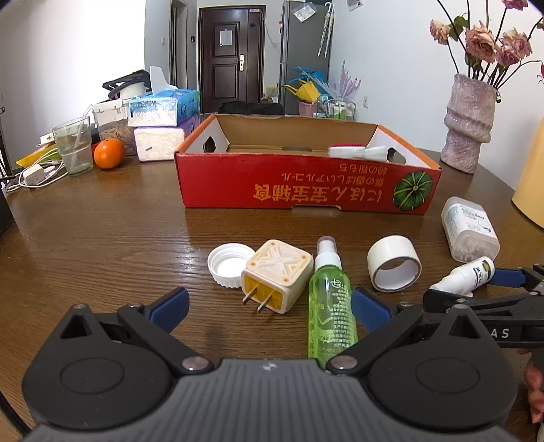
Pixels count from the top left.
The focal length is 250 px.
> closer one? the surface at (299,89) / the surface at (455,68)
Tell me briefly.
The surface at (455,68) is nearer the lens.
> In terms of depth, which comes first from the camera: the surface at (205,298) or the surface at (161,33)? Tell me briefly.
It looks like the surface at (205,298) is nearer.
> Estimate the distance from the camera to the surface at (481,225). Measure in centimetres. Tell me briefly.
21.7 centimeters, roughly.
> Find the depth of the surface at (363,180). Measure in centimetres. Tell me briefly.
Close to 27.3 centimeters.
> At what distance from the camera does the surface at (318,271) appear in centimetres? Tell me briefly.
Depth: 18.5 centimeters.
